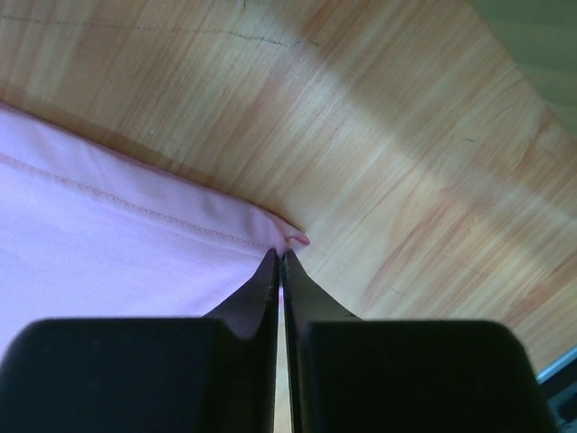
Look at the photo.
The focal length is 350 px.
The point at (202, 271) and the point at (476, 64): which is further from the camera?
A) the point at (202, 271)
B) the point at (476, 64)
A)
What's the depth of the point at (127, 180) in this frame?
A) 328 mm
B) 128 mm
C) 80 mm
D) 205 mm
B)
What distance is there between the point at (345, 404) and the point at (424, 257)?
A) 82 mm
B) 154 mm
C) 288 mm
B)
quick q: the point at (279, 261) farther from cam than the point at (424, 257)?
A) No
B) Yes
A)
